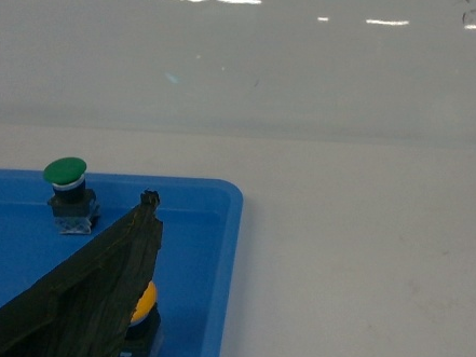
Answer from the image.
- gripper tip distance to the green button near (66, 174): 37.4 cm.
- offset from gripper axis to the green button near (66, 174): Left: 22.6 cm, down: 17.3 cm.
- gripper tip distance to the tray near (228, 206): 37.4 cm.
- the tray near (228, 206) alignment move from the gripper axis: Left: 8.6 cm, down: 23.8 cm.
